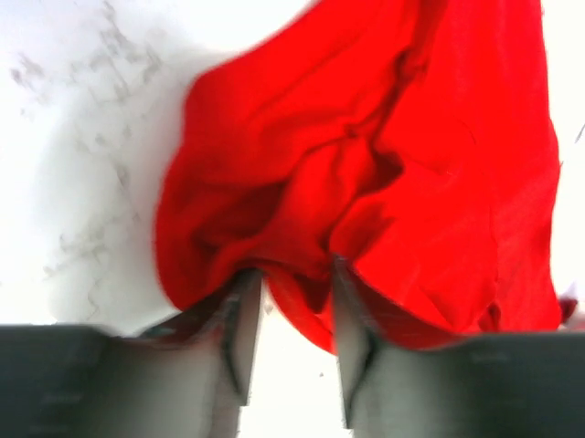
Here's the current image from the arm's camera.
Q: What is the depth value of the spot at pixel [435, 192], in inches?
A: That's 7.5 in.
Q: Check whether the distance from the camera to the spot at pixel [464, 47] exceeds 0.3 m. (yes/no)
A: no
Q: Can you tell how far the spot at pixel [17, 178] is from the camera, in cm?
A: The spot at pixel [17, 178] sits about 9.2 cm away.
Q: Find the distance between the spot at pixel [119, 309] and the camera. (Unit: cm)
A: The depth is 12.0 cm.
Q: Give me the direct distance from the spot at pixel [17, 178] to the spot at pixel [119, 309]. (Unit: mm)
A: About 51 mm, straight-line.
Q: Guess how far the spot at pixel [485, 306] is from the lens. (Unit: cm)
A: It's roughly 27.7 cm from the lens.
